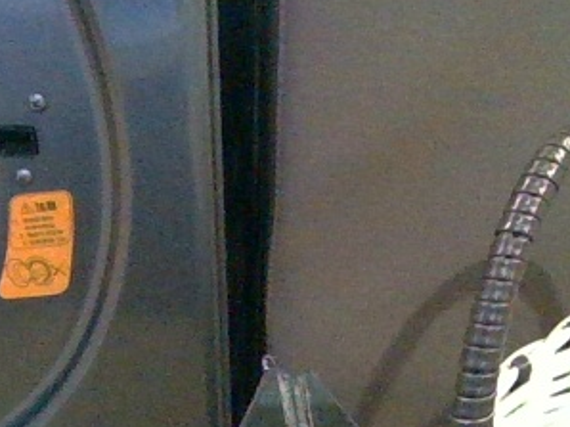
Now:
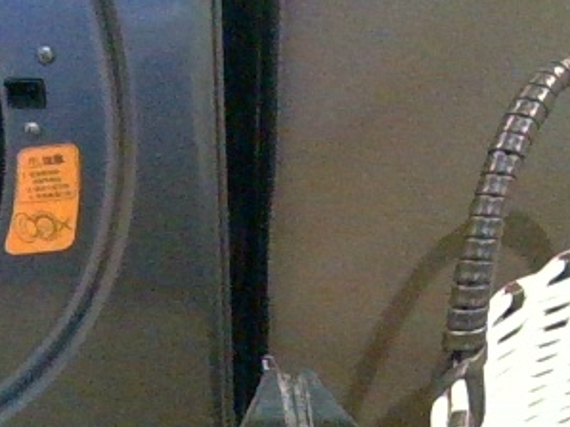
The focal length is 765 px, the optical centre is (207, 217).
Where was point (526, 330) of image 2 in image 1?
[534, 399]
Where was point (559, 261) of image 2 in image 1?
[566, 328]
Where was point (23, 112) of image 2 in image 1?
[15, 159]
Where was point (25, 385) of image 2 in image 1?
[20, 426]
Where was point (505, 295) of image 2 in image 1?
[513, 368]
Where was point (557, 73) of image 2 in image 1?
[569, 143]
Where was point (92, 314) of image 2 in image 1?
[88, 358]
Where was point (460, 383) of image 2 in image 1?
out of view
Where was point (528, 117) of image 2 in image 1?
[539, 193]
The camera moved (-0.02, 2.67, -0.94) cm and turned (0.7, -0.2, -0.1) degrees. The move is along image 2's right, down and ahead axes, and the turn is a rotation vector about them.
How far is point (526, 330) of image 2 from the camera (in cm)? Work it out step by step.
Match in image 1: (534, 399)
Lens distortion: small
Without the rotation = (534, 399) rotated by (-0.7, 0.2, 0.1) degrees = (538, 410)
Parallax in y = 410 - 330 = 80 px
Pixels from centre = 410 - 217 = 193 px
Depth = (focal length * move down - pixels from centre * move ahead) / parallax = (765 * 2.67 - 193 * (-0.94)) / 80 = (2042.55 - (-181.42)) / 80 = 2223.97 / 80 = 27.8 cm
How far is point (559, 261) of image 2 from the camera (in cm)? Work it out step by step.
Match in image 1: (566, 328)
Lens distortion: small
Without the rotation = (566, 328) rotated by (-0.7, 0.2, 0.1) degrees = (570, 338)
Parallax in y = 338 - 261 = 77 px
Pixels from centre = 338 - 217 = 121 px
Depth = (focal length * move down - pixels from centre * move ahead) / parallax = (765 * 2.67 - 121 * (-0.94)) / 77 = (2042.55 - (-113.74)) / 77 = 2156.29 / 77 = 28.0 cm
